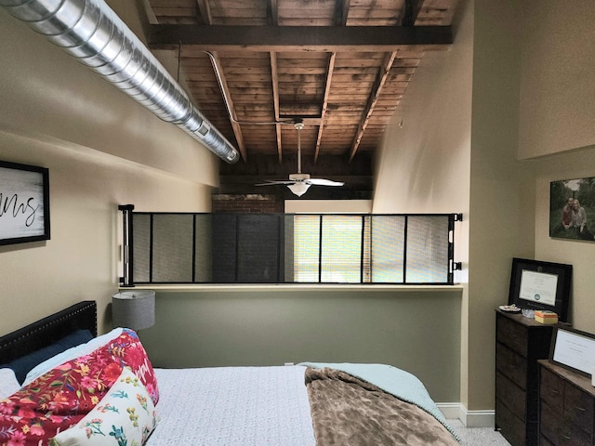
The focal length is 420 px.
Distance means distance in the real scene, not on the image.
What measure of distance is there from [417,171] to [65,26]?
4.12m

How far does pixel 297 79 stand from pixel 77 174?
3.19 m

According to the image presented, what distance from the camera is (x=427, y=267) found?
12.6 feet

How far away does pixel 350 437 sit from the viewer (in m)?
1.91

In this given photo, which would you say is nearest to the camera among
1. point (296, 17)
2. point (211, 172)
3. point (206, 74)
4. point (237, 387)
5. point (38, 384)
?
point (38, 384)

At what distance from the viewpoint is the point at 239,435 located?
193 centimetres

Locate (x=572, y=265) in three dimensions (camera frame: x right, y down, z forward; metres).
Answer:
(2.01, 0.31, 3.10)

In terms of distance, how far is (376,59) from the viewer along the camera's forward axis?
4922 millimetres

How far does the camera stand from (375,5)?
4.16 m

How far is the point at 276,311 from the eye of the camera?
3.71 m

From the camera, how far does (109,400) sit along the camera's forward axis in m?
1.80

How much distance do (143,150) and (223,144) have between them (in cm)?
175

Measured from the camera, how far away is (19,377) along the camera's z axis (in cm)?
208

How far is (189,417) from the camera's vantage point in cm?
210

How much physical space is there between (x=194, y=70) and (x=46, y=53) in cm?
277

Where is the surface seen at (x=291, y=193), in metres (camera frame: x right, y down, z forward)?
(-0.12, -0.57, 8.29)

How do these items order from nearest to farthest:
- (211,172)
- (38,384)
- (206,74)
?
(38,384)
(206,74)
(211,172)

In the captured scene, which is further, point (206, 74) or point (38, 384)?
point (206, 74)

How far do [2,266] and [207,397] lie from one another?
129 cm

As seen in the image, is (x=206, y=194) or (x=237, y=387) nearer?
(x=237, y=387)

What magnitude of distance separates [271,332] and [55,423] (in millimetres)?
2220

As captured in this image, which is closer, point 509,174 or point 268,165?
point 509,174

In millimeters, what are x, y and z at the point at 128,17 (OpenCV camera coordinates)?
(-1443, -1761, 3627)
